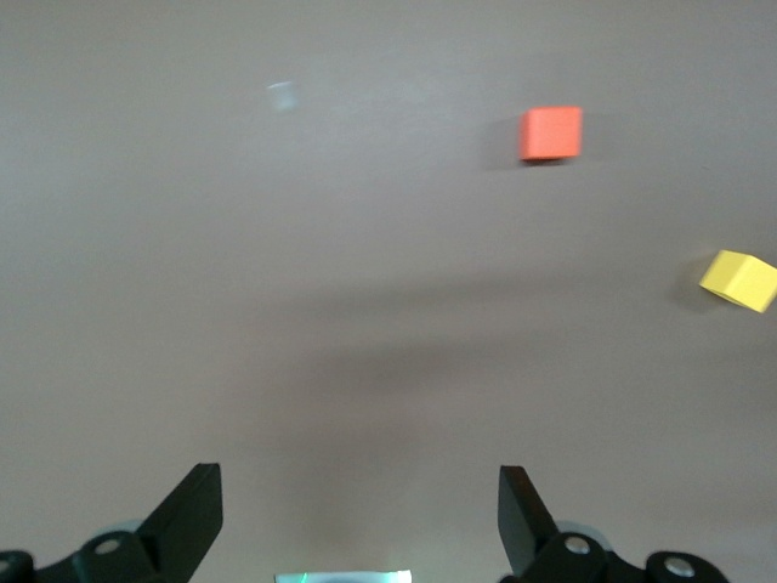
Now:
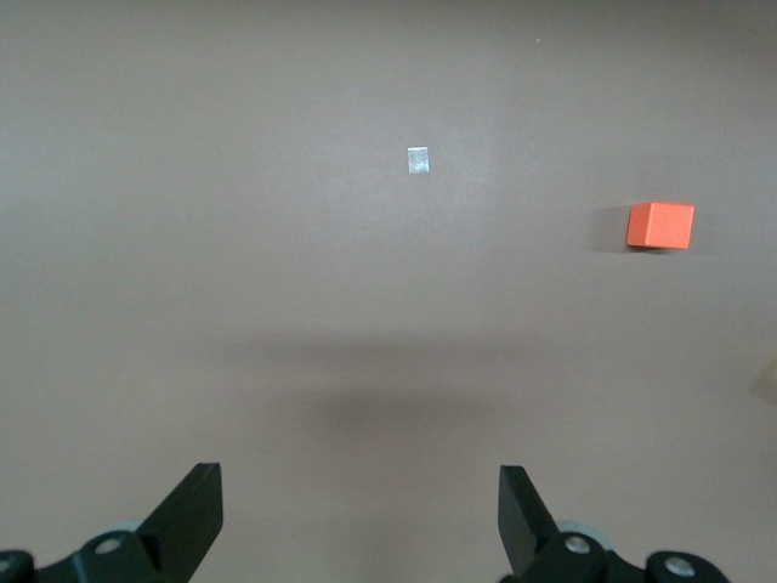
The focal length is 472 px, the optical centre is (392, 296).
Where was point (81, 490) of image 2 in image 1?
[19, 475]
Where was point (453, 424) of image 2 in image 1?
[367, 369]
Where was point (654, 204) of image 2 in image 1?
[536, 111]
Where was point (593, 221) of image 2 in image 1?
[480, 139]
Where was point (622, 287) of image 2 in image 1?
[521, 206]
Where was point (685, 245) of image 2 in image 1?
[577, 152]
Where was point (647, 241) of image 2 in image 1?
[534, 152]
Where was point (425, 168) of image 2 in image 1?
[292, 105]
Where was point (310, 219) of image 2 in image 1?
[183, 177]
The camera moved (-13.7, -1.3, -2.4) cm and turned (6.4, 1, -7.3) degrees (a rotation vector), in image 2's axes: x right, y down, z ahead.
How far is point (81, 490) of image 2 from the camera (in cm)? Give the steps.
Match in image 1: (19, 475)
Lens distortion: small
Corrected for the turn = (19, 475) rotated by (-6.4, -1, 7.3) degrees = (-36, 488)
Disparity in x = -36 - 81 = -117 px
Pixels from centre = -36 - 392 = -428 px
Depth = (focal length · move right - pixels from centre · move ahead) / disparity = (472 · (-13.7) - (-428) · (-2.4)) / (-117) = (-6466.4 - 1027.2) / (-117) = -7493.6 / (-117) = 64.0 cm
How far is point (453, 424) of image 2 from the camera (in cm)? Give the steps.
Match in image 1: (367, 369)
Lens distortion: small
Corrected for the turn = (367, 369) rotated by (-6.4, -1, 7.3) degrees = (345, 420)
Disparity in x = 345 - 453 = -108 px
Pixels from centre = 345 - 392 = -47 px
Depth = (focal length · move right - pixels from centre · move ahead) / disparity = (472 · (-13.7) - (-47) · (-2.4)) / (-108) = (-6466.4 - 112.8) / (-108) = -6579.2 / (-108) = 60.9 cm
